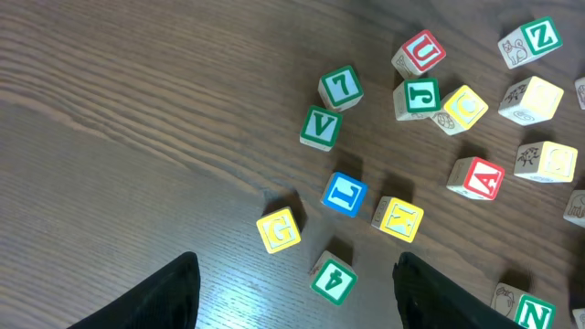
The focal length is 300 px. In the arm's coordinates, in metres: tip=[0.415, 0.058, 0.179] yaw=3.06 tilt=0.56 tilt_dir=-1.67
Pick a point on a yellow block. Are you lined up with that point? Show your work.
Yellow block: pixel (277, 224)
Where the gripper would land: (290, 224)
Error right in the image ≈ -0.011 m
Error up in the image ≈ 0.000 m
Image right, in the arm's axes = (cos(yaw), sin(yaw)) = (cos(3.06), sin(3.06)) = (-0.997, 0.082)
Image up, in the arm's axes = (-sin(yaw), cos(yaw)) = (-0.082, -0.997)
Move = error right × image right + error up × image up = -0.011 × (-0.997, 0.082) + 0.000 × (-0.082, -0.997) = (0.011, -0.001) m
Target = tip + move = (0.415, 0.058) + (0.011, -0.001) = (0.426, 0.057) m
Distance to move = √(0.011² + (-0.001)²) = 0.011 m
Lined up (within 0.02 m)? 0.011 < 0.02, so yes
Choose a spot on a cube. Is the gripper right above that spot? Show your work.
Cube: pixel (528, 105)
Where the gripper would land: (290, 224)
Error right in the image ≈ 0.206 m
Error up in the image ≈ 0.105 m
Image right, in the arm's axes = (cos(yaw), sin(yaw)) = (cos(3.06), sin(3.06)) = (-0.997, 0.082)
Image up, in the arm's axes = (-sin(yaw), cos(yaw)) = (-0.082, -0.997)
Move = error right × image right + error up × image up = 0.206 × (-0.997, 0.082) + 0.105 × (-0.082, -0.997) = (-0.214, -0.088) m
Target = tip + move = (0.415, 0.058) + (-0.214, -0.088) = (0.201, -0.030) m
Distance to move = √((-0.214)² + (-0.088)²) = 0.231 m
Lined up (within 0.02 m)? 0.231 ≥ 0.02, so no
